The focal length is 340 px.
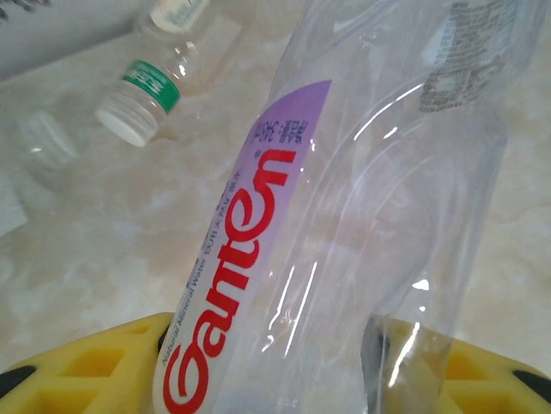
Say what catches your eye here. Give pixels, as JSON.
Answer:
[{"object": "crushed clear Ganten bottle", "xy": [344, 216]}]

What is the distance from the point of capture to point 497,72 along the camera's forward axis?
0.950 feet

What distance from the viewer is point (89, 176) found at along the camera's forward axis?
0.857ft

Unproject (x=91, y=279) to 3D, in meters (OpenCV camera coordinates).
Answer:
(-0.125, 0.049, 0.237)

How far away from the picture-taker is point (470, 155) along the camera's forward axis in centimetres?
27.2

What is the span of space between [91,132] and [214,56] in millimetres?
122

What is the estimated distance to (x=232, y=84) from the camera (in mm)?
286

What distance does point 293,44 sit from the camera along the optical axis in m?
0.296

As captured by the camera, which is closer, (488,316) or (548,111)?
(488,316)

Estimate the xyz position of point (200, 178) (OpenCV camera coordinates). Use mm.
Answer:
(-53, -24, 260)

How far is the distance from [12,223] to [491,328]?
0.348 meters

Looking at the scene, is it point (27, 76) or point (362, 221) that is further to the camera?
point (27, 76)

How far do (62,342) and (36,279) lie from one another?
0.049 meters

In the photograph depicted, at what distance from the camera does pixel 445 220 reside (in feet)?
0.822

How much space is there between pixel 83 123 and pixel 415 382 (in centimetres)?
29.7

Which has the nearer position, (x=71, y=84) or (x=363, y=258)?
(x=363, y=258)

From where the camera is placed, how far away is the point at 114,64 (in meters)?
0.294

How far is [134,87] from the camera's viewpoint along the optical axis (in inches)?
9.08
